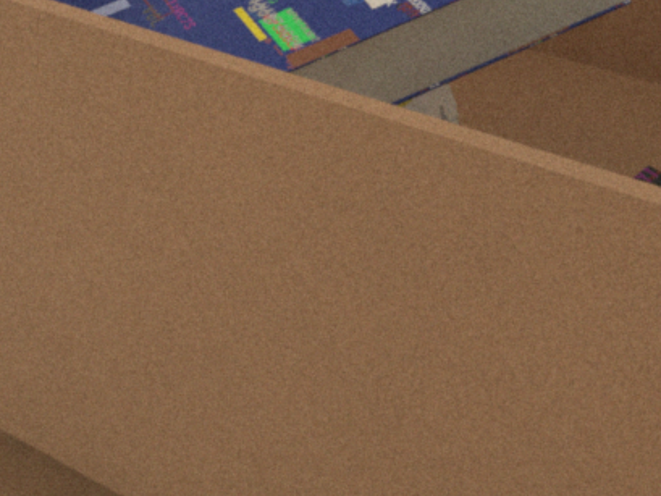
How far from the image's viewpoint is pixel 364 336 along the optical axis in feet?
1.319

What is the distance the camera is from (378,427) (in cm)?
41.4

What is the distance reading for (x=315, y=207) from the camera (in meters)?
0.393

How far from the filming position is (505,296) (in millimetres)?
367

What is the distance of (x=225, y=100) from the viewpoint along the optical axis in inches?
15.58

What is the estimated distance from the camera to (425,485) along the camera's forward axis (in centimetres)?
41.2

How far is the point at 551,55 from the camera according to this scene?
0.803 m

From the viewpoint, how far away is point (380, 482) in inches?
16.65

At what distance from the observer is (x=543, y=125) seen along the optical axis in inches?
28.89
